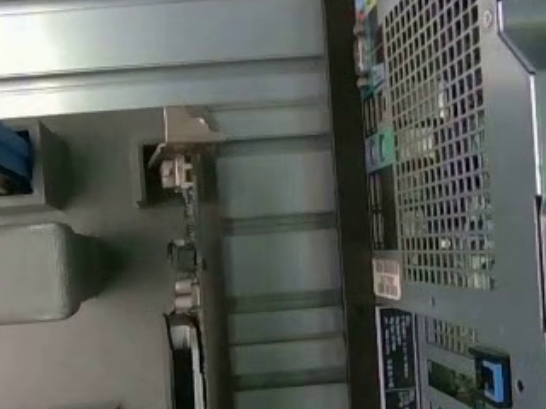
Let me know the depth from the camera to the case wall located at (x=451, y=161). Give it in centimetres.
roughly 23.8 cm

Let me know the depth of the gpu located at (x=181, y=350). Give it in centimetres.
roughly 25.5 cm

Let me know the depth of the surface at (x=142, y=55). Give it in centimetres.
roughly 34.0 cm

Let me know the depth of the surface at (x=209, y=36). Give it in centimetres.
roughly 34.5 cm

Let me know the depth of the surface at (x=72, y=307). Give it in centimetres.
roughly 19.1 cm

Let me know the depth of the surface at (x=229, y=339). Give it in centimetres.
roughly 33.7 cm

